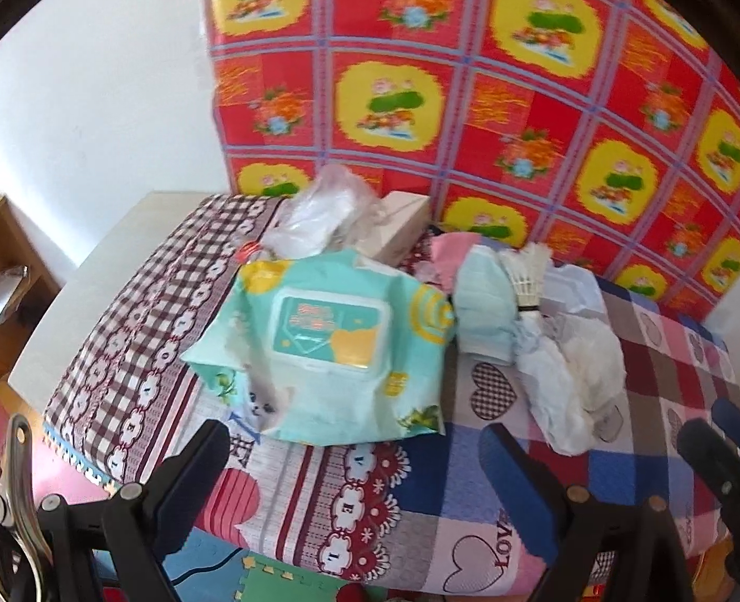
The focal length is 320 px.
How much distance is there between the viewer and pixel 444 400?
0.855ft

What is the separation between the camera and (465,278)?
305 millimetres

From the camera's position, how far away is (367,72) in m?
0.28

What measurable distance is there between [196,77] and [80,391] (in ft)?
1.30

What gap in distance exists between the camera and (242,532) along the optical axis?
17.5cm

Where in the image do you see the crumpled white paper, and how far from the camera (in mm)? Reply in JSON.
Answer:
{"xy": [567, 379], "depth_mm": 209}

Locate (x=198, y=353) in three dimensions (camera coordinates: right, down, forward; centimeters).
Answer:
(-13.3, 3.9, 22.3)

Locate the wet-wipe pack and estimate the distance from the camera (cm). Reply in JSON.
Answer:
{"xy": [330, 345], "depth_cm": 23.5}

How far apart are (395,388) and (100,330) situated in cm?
32.1

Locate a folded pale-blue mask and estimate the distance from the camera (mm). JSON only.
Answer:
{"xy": [485, 302], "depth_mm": 286}

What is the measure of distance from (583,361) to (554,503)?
0.835ft

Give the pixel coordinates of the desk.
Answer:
[653,385]

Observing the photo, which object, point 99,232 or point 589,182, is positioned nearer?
point 589,182

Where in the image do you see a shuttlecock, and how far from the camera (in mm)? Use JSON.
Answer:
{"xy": [528, 277], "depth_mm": 294}

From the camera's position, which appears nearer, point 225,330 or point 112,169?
point 225,330

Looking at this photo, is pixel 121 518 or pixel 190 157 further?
pixel 190 157

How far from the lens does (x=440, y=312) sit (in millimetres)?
250

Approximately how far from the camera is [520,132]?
29.6 centimetres

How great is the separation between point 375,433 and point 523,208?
329 millimetres

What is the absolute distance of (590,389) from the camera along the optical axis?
24.4cm

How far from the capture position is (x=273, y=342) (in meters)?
0.24

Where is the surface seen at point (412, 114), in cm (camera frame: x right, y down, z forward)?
(4.9, -20.7, 31.2)
